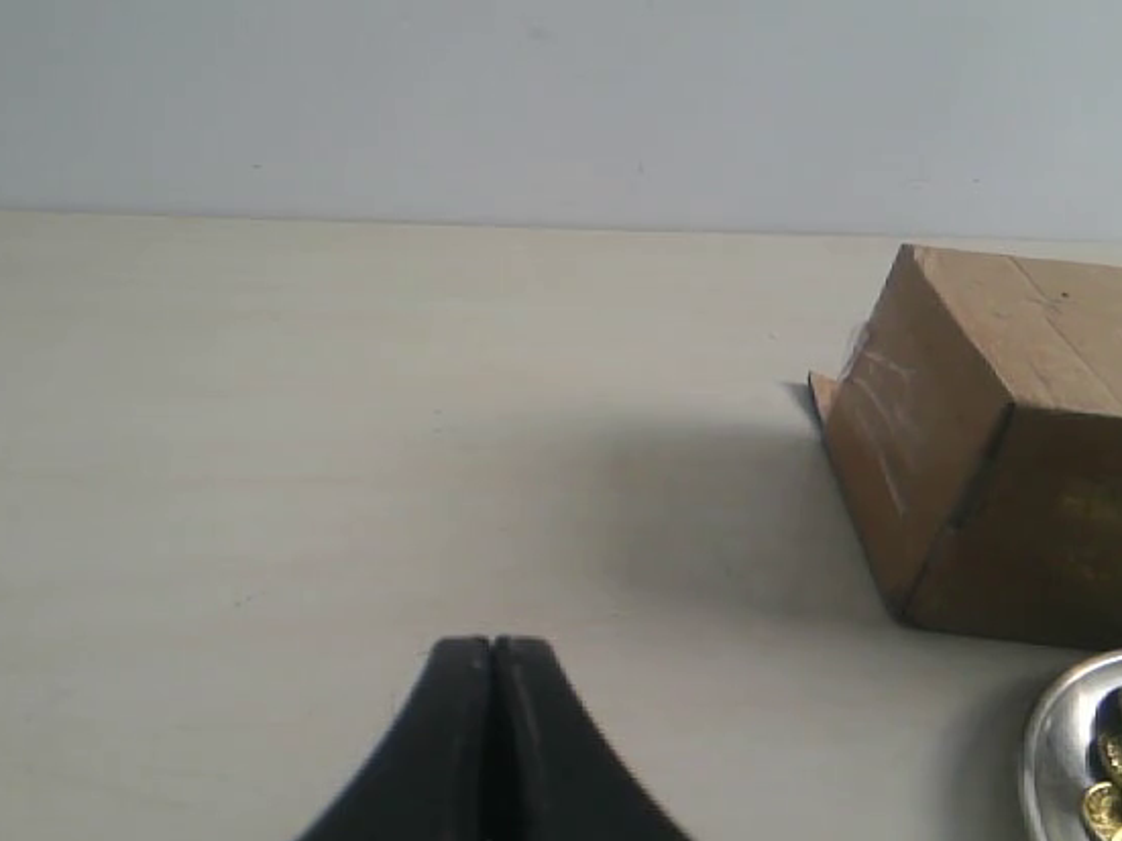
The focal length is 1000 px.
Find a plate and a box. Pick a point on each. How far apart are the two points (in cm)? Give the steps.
Plate: at (1045, 785), depth ≈ 32.9 cm
Box: at (984, 449), depth ≈ 35.4 cm
Gap in the image plane ≈ 10.9 cm
Depth gap = 35.4 - 32.9 = 2.5 cm
Straight-line distance = √(gap in the image plane² + depth gap²) = √(10.9² + 2.5²) = 11.2 cm
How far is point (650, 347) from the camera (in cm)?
57.3
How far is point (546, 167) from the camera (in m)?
0.68
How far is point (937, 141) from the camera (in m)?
0.71
